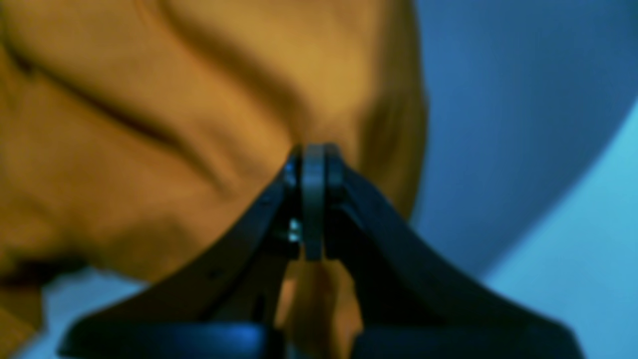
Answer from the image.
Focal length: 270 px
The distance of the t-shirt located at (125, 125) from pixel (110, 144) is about 12 millimetres.
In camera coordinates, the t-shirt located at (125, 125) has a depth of 139 millimetres.
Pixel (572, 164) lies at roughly 135 millimetres from the camera.
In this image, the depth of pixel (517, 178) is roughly 136 millimetres.
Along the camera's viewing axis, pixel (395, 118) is 137 millimetres out.
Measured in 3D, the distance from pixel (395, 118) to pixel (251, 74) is 75 millimetres.
